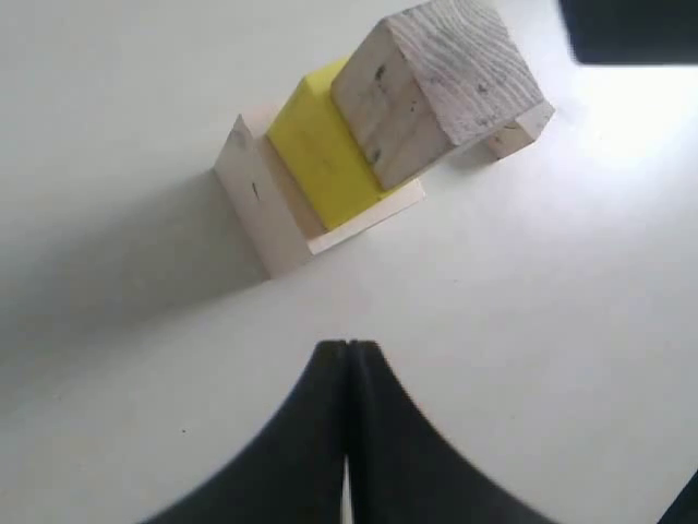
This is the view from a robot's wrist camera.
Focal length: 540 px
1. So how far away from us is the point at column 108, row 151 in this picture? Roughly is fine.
~32 cm.
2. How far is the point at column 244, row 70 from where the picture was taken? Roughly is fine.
~36 cm.
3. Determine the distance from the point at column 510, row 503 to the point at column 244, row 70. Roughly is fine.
~34 cm.
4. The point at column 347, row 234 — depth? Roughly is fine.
~28 cm.
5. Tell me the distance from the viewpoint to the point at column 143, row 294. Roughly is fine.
~30 cm.
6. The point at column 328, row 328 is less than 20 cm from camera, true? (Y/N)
N.
